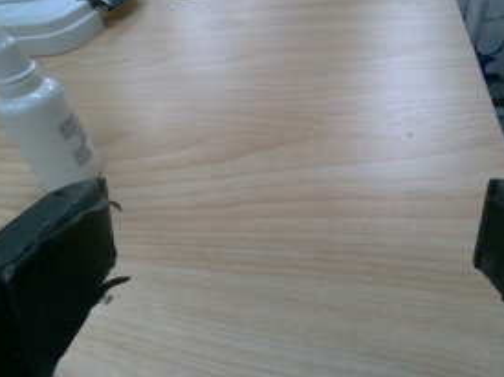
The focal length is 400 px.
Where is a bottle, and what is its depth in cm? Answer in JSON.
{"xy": [33, 112], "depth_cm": 16.8}
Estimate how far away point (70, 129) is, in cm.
18.3
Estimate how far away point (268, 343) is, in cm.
12.5
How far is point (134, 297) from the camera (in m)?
0.146
